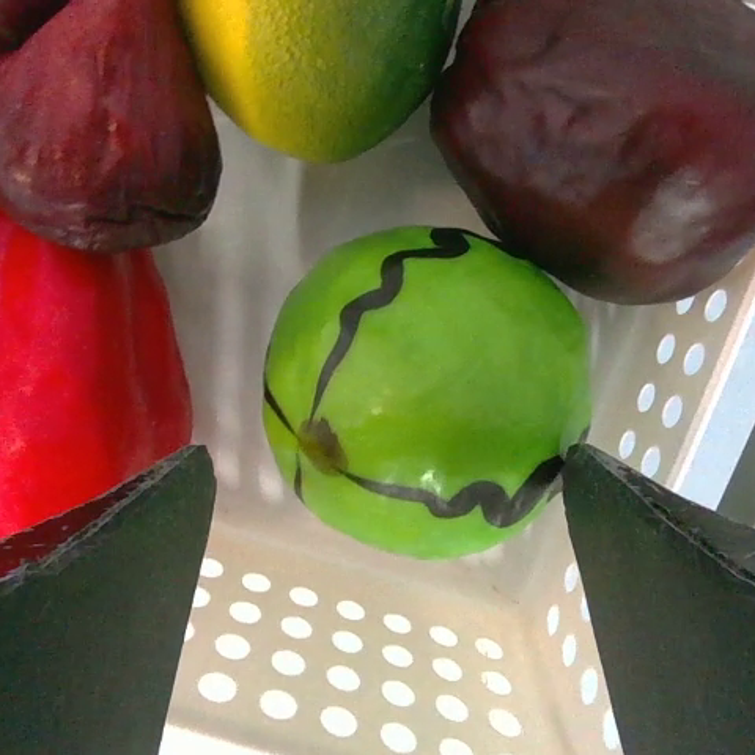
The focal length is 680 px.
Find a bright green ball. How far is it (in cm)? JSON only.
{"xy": [427, 405], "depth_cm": 13.9}
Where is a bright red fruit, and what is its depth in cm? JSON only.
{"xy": [29, 389], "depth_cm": 15.3}
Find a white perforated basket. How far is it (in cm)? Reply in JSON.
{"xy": [362, 651], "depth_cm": 19.1}
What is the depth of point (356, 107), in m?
0.145
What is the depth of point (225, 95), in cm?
14.8
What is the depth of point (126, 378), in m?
0.165
